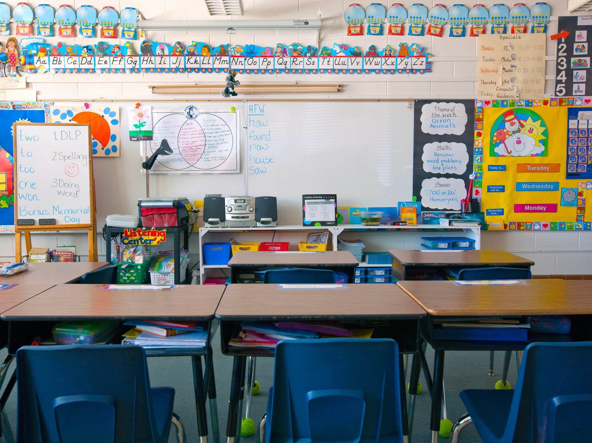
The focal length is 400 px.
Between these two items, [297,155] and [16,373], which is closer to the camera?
[16,373]

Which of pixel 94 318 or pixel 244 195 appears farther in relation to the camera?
pixel 244 195

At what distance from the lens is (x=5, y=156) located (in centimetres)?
402

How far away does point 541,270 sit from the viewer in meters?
4.26

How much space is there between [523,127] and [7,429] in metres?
4.76

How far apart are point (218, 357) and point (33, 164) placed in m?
2.62

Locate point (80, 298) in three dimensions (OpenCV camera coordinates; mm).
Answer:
(-855, 307, 1570)

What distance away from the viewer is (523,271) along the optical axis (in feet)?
7.24

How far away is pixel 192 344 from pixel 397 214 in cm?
318

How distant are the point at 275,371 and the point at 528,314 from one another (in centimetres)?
94

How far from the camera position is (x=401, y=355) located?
5.01 ft

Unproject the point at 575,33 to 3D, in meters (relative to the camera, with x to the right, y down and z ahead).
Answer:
(2.92, -1.97, 4.14)

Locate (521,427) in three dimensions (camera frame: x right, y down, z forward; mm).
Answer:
(626, 574, 1099)

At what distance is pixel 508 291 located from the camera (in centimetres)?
168

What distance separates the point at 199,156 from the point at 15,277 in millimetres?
2351

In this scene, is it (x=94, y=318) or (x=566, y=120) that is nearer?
(x=94, y=318)

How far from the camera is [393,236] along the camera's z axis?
427 centimetres

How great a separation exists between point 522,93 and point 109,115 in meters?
4.30

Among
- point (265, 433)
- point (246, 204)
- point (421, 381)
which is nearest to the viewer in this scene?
point (265, 433)

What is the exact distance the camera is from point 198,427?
4.63 feet

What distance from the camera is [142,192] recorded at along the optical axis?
4172 millimetres

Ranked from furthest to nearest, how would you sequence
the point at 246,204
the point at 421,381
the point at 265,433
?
1. the point at 246,204
2. the point at 421,381
3. the point at 265,433

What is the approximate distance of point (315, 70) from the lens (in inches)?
162
